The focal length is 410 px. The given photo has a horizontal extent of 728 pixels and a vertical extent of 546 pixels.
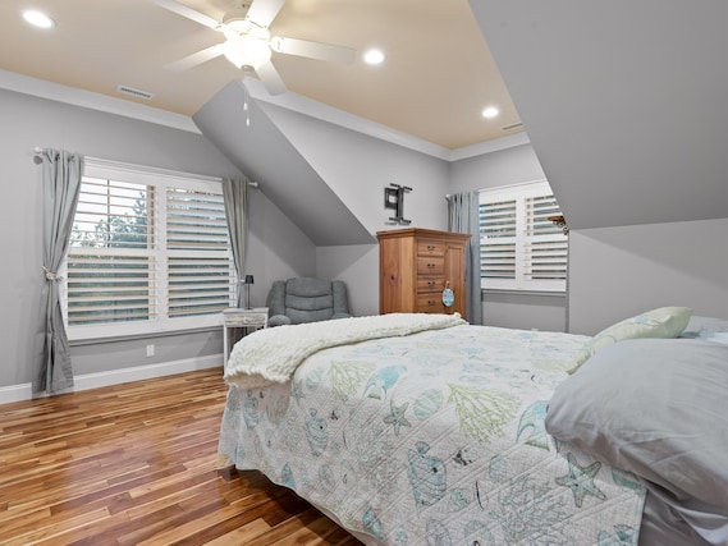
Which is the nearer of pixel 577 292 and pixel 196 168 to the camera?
pixel 577 292

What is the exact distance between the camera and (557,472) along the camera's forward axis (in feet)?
3.39

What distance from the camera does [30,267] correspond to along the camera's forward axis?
3428 mm

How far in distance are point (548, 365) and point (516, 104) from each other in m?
1.65

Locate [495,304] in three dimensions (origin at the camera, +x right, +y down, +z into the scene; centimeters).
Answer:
(166, 41, 532)

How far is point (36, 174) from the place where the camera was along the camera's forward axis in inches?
136

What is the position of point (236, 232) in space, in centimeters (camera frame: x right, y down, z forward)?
(-147, -47, 467)

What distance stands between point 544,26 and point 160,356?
13.8ft

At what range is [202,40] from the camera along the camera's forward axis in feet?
9.43

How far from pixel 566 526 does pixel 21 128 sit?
14.9 ft

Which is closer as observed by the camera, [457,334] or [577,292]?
[457,334]

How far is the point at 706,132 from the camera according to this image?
227 centimetres

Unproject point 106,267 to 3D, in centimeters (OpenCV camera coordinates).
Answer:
(-246, -5, 383)

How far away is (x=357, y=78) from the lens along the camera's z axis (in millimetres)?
3509

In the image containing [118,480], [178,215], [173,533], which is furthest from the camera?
[178,215]

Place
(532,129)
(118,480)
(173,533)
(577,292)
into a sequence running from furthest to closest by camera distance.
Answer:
1. (577,292)
2. (532,129)
3. (118,480)
4. (173,533)

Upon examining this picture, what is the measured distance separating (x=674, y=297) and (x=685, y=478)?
2.48m

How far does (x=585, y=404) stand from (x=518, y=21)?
1956 millimetres

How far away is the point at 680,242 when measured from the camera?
282 cm

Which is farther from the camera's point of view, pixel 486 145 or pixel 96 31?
pixel 486 145

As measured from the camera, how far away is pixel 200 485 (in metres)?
2.09

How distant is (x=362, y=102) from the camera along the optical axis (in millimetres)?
4035

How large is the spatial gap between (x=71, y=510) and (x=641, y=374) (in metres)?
2.35
